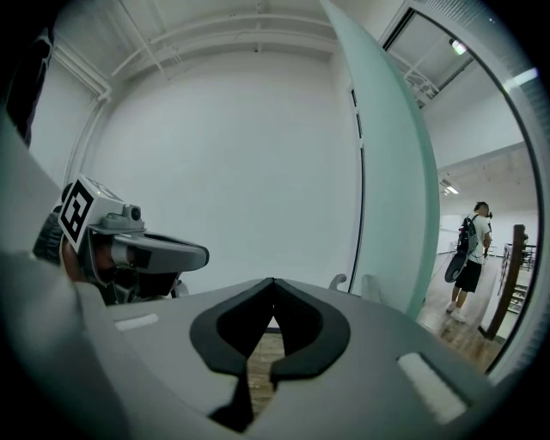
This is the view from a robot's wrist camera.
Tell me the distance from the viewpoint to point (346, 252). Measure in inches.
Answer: Approximately 34.2in.
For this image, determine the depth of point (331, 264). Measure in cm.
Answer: It's about 92.7cm away.
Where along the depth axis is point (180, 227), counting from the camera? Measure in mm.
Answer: It's roughly 921mm from the lens.
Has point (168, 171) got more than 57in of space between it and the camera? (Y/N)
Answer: N
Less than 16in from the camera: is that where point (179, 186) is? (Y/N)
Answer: N
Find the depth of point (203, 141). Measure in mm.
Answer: It's about 941mm away.
